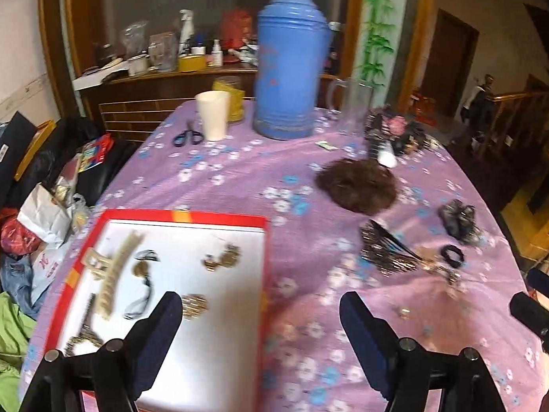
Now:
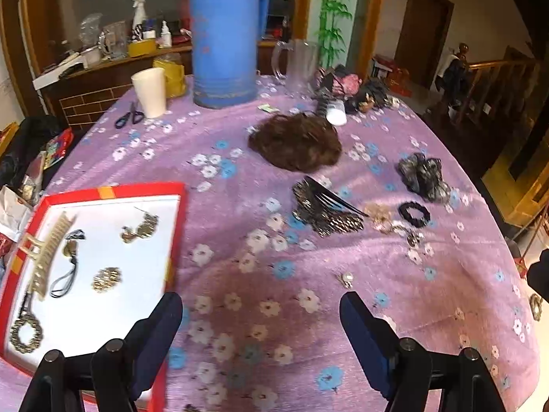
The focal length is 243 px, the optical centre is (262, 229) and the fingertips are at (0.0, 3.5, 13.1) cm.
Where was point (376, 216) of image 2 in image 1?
[424, 258]
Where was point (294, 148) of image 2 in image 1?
[359, 192]
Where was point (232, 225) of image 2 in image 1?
[311, 262]
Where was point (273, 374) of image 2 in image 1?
[347, 390]
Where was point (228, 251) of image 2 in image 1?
[311, 286]
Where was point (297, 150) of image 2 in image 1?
[362, 194]
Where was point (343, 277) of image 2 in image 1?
[400, 311]
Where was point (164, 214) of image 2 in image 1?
[247, 246]
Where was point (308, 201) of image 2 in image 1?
[377, 244]
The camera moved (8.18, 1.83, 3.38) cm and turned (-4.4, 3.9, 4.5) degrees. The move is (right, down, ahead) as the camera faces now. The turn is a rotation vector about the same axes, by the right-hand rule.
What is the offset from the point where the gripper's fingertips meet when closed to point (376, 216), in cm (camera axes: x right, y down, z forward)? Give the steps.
Same point in image 1: (424, 258)
Lens distortion: too large to triangulate
Depth by eye ≈ 30.2 cm
Right of the camera ≈ 15.4 cm
Down from the camera ≈ -1.7 cm
From the fingertips = (right, down, depth) − fingertips = (15.4, -1.7, 30.2) − (0.0, 3.5, 13.1) = (15.4, -5.2, 17.1) cm
Would closing now pinch that exact spot? no
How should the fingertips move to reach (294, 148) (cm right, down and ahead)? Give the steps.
Same point in image 1: (359, 192)
Lens distortion: too large to triangulate
Depth by eye ≈ 33.7 cm
Right of the camera ≈ 4.6 cm
Down from the camera ≈ -11.9 cm
From the fingertips = (right, down, depth) − fingertips = (4.6, -11.9, 33.7) − (0.0, 3.5, 13.1) = (4.6, -15.4, 20.6) cm
Would closing now pinch that exact spot? no
